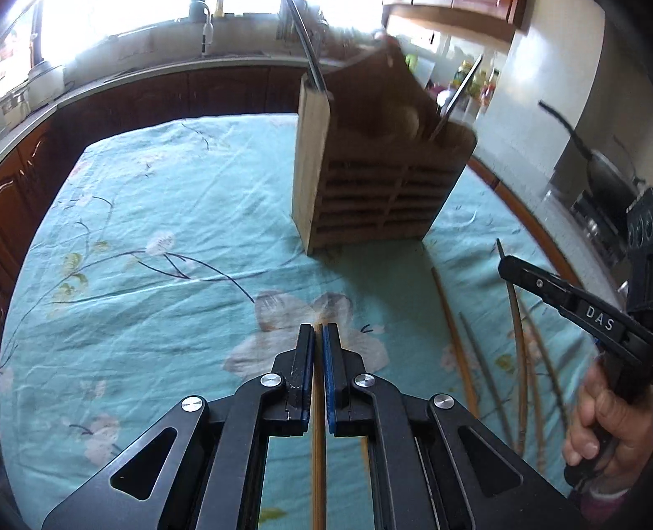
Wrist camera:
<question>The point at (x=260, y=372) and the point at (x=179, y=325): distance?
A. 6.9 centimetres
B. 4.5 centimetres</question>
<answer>A</answer>
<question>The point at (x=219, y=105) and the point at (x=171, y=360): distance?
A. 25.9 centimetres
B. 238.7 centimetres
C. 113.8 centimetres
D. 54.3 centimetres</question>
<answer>C</answer>
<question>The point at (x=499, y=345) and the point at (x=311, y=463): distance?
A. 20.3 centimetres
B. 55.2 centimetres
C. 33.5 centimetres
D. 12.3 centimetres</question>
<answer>A</answer>
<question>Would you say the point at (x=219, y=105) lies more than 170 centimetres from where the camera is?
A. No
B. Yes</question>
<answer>A</answer>
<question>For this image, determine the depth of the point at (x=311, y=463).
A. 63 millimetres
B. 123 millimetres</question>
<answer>B</answer>
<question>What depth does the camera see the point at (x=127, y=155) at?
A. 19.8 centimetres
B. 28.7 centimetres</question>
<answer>B</answer>
